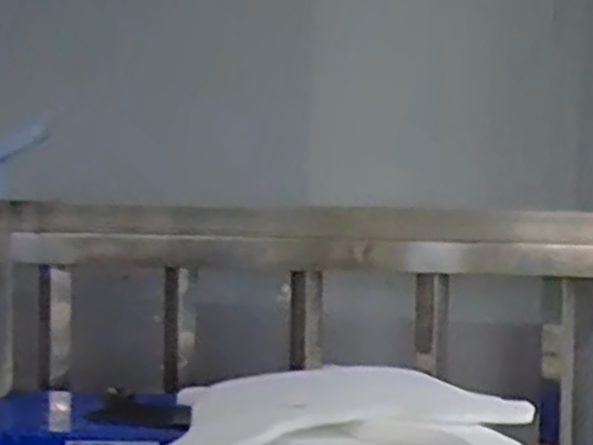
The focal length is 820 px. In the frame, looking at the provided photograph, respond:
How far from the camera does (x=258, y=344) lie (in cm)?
78.5

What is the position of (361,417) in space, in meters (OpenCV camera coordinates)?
(0.040, 0.122, 0.511)

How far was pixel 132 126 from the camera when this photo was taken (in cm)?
70.6

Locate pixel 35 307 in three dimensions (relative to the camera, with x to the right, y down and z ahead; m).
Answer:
(-0.204, 0.066, 0.638)

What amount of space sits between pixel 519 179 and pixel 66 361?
0.448m

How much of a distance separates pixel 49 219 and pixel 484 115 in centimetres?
42.6

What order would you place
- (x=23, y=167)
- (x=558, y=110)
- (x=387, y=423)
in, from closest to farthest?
(x=387, y=423)
(x=23, y=167)
(x=558, y=110)

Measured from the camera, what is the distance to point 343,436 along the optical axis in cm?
50.6

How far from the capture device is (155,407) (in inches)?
24.29

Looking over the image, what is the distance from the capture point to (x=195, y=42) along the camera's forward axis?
28.66 inches

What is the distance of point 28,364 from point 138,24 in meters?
0.293

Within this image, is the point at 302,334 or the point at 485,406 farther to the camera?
the point at 302,334

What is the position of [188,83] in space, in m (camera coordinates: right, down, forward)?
(-0.098, -0.126, 0.739)

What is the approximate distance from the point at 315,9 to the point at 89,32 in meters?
0.237

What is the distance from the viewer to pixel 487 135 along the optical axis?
80.4 centimetres

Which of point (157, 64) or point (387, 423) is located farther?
point (157, 64)

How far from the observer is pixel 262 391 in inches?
21.01

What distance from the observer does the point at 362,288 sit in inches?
30.39

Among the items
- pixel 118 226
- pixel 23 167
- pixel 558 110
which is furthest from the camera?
pixel 558 110

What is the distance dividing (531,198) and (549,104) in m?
0.091

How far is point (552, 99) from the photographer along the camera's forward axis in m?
0.785

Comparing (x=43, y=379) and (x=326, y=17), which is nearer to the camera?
(x=43, y=379)

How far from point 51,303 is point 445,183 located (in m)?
0.390
